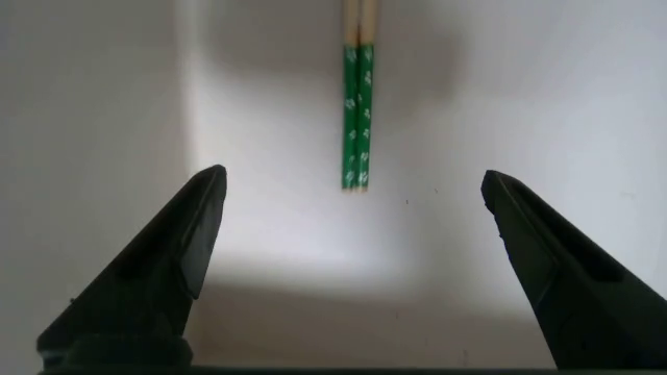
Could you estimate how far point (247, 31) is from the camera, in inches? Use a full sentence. Along the camera's viewing axis, point (247, 31) is 7.1 inches out.
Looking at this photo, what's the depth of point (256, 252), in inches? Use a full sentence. Along the camera's viewing axis, point (256, 252) is 9.1 inches out.
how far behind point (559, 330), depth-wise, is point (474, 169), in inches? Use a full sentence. From the camera, point (474, 169) is more distant than point (559, 330) by 4.4 inches.
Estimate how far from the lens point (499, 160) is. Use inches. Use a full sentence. The depth of point (499, 160) is 7.6 inches.
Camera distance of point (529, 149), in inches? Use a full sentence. The z-distance from the camera to point (529, 149) is 7.5 inches.
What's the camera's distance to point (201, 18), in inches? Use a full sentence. In camera coordinates, point (201, 18) has a depth of 7.0 inches.
